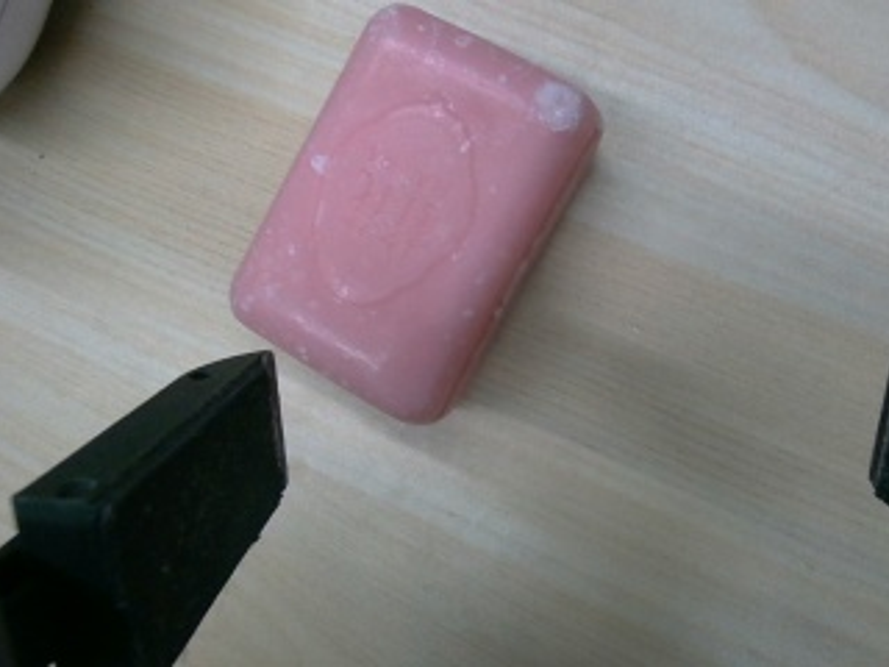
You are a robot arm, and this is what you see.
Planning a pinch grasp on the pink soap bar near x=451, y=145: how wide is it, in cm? About 5.1 cm.
